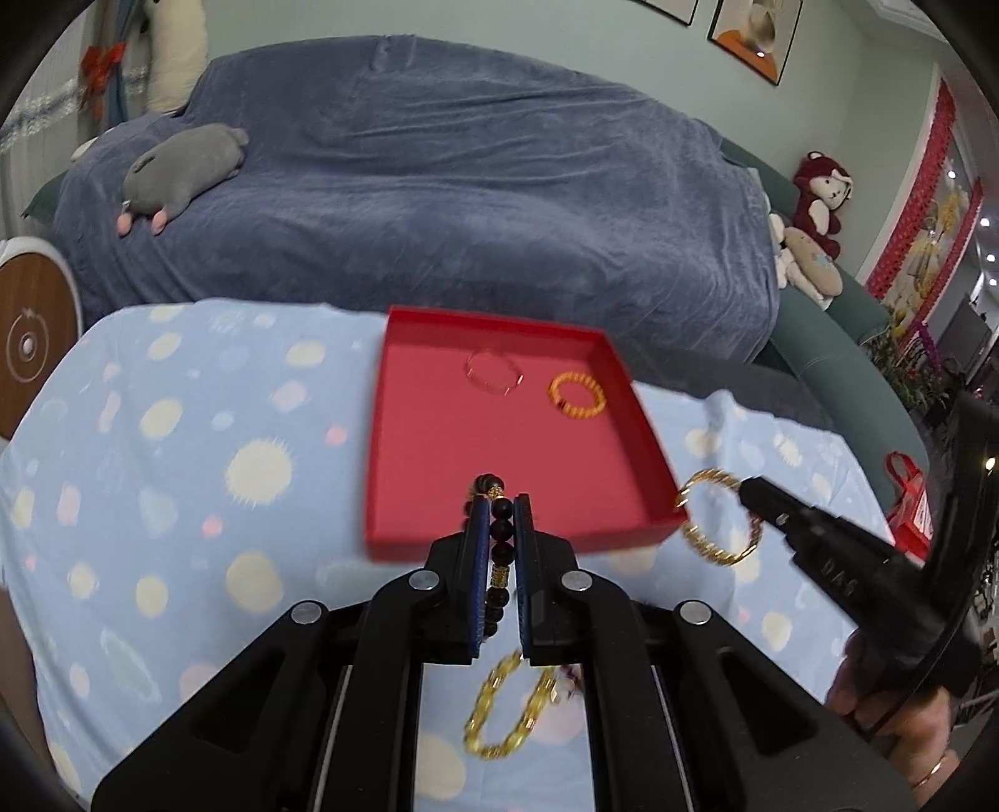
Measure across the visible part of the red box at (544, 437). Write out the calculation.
Physical size: about 25.0 cm
Endpoints: (372, 433), (657, 440)
Size in the image = sqrt((657 - 372)^2 + (440 - 433)^2) = 285 px
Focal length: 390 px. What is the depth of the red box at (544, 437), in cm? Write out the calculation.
Distance from the camera = focal length * physical size / size in the image = 390 * 25.0 / 285 = 34.2 cm
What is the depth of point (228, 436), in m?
0.275
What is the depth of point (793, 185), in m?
1.367
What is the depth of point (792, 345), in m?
0.997
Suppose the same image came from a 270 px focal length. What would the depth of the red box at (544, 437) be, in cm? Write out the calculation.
Distance from the camera = focal length * physical size / size in the image = 270 * 25.0 / 285 = 23.7 cm
